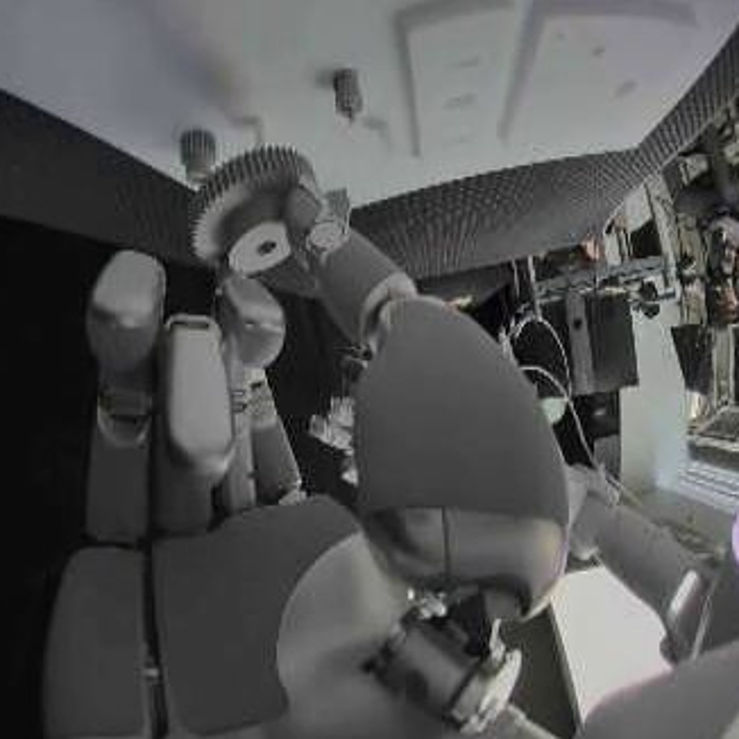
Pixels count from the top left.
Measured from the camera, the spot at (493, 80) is 13.3 centimetres away.
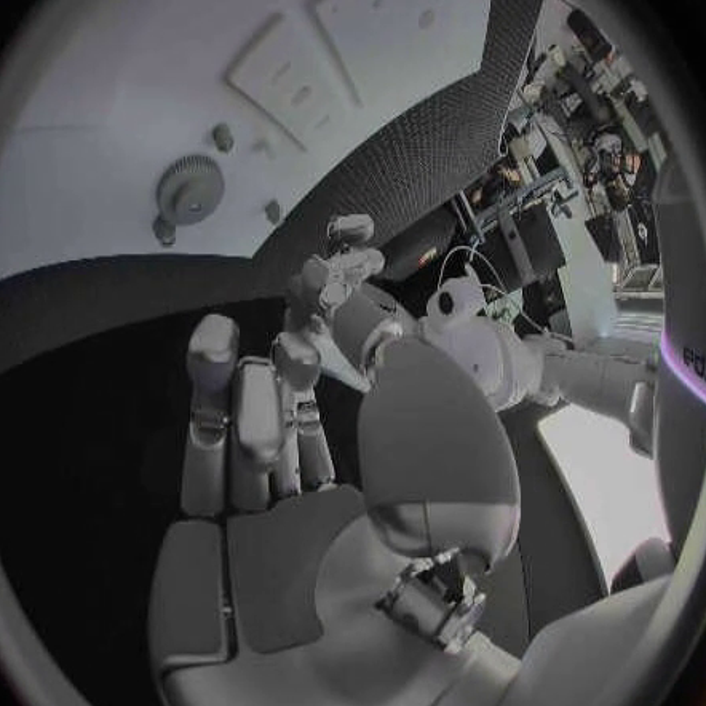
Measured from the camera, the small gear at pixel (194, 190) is 12.7 centimetres away.
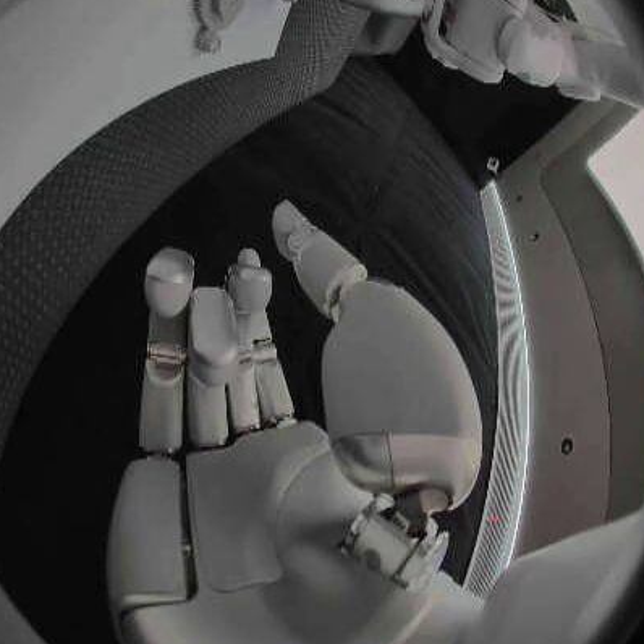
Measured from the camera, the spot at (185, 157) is 23.0 centimetres away.
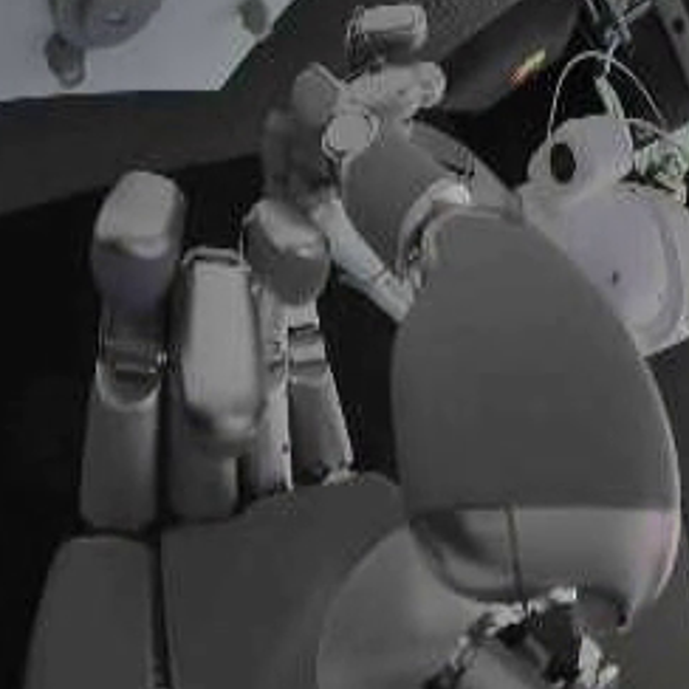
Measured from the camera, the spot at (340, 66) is 39.0 centimetres away.
